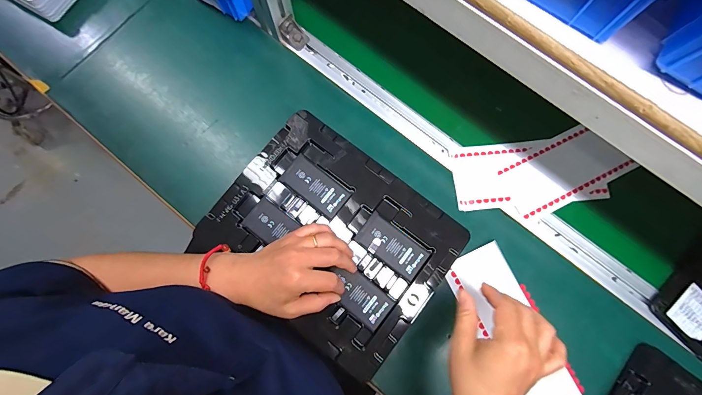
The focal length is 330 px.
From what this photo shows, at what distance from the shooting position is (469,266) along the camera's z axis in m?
0.446

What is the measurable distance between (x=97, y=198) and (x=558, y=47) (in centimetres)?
166.1

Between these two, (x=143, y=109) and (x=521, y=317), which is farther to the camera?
(x=143, y=109)

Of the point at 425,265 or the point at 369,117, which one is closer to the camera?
the point at 425,265

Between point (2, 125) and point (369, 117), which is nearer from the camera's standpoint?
point (369, 117)

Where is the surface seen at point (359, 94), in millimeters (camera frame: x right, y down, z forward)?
(13, -161, 514)

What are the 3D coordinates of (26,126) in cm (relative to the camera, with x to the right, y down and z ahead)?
(-116.9, -25.5, 118.6)

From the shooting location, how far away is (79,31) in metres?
0.553

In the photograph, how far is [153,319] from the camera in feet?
0.885

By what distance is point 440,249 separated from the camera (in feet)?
1.317

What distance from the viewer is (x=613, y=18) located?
24.5cm

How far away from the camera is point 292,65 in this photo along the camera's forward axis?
0.528 meters

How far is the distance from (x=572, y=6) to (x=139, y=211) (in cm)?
169.0

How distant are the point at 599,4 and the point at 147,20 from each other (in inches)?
24.07

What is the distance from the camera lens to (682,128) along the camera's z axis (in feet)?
0.849

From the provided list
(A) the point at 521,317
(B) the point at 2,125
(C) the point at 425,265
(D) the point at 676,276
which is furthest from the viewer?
(B) the point at 2,125

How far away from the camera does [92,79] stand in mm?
515

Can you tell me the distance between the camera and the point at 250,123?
1.648 ft

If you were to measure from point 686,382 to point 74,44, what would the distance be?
975 millimetres

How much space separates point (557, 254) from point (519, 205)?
87 millimetres

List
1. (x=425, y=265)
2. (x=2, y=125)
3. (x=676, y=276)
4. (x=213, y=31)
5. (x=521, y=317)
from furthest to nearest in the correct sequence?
(x=2, y=125)
(x=213, y=31)
(x=676, y=276)
(x=425, y=265)
(x=521, y=317)

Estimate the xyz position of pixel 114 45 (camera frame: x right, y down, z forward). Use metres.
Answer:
(-0.380, -0.245, 0.530)

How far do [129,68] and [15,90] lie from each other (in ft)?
3.731
